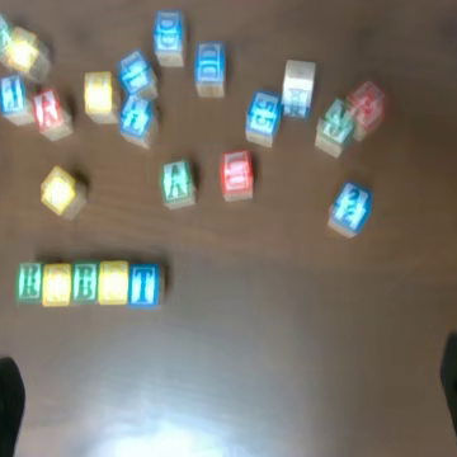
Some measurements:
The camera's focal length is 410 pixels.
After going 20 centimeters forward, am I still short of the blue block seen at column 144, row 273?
yes

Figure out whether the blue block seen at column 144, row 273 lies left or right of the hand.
left

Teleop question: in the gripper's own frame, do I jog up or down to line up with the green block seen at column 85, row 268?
down

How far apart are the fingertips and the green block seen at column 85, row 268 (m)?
~0.357 meters

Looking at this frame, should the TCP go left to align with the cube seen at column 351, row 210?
no

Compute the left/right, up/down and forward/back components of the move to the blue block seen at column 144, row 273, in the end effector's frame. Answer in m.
0.076 meters to the left; 0.144 meters down; 0.285 meters forward

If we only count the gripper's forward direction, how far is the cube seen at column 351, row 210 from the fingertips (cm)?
~30.0 centimeters

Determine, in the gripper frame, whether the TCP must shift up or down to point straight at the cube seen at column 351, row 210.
down

